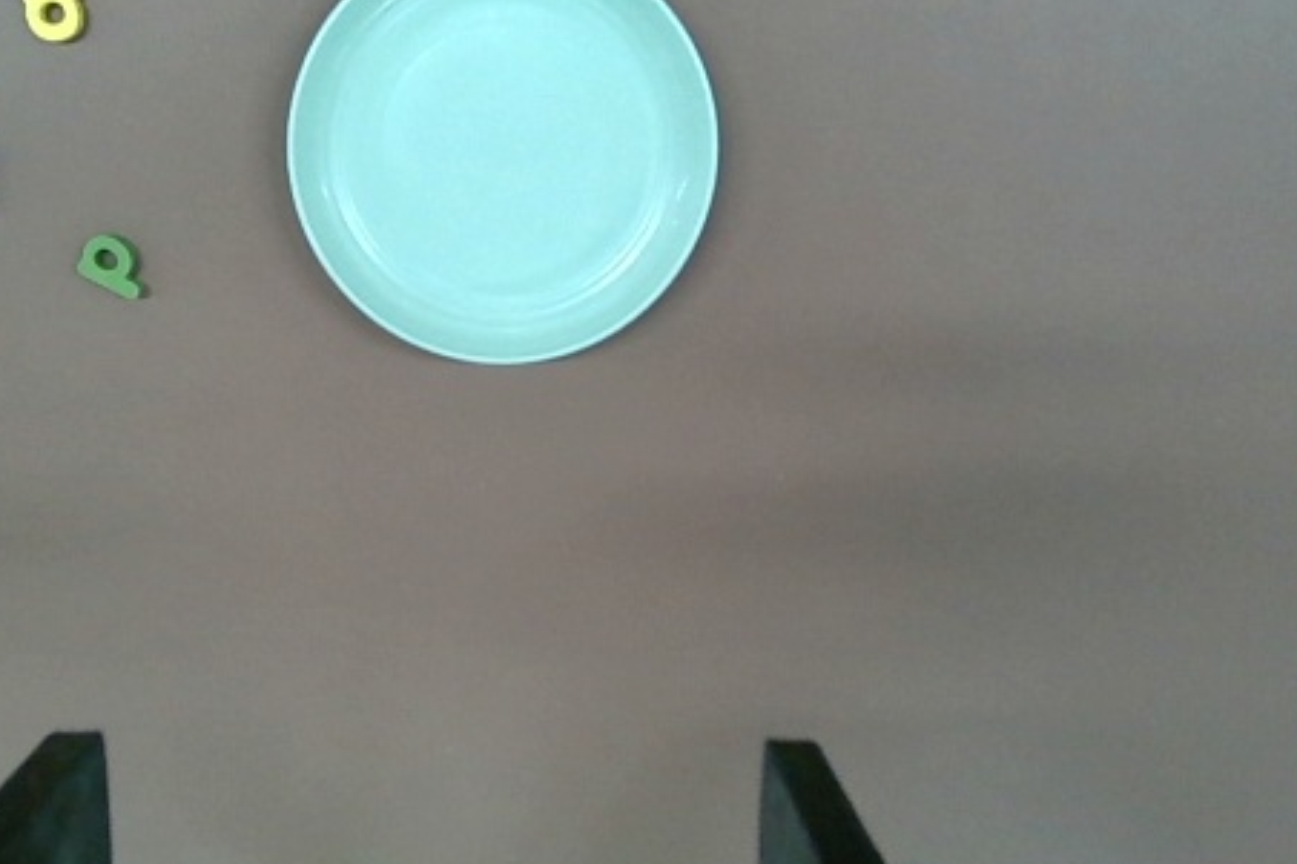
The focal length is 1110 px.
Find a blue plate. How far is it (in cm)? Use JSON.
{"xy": [500, 124], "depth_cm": 52.9}
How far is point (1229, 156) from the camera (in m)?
0.54
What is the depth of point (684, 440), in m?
0.58
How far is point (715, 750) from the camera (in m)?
0.62
